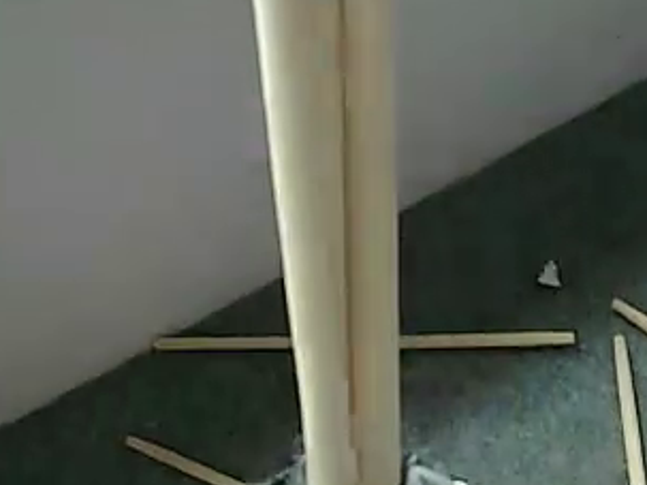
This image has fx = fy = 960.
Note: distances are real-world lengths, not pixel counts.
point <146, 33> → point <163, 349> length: 16 cm
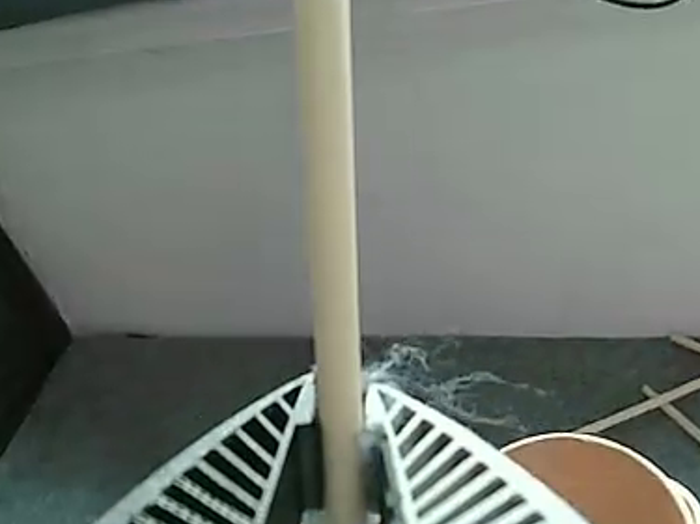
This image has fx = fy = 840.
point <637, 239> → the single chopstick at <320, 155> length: 40 cm
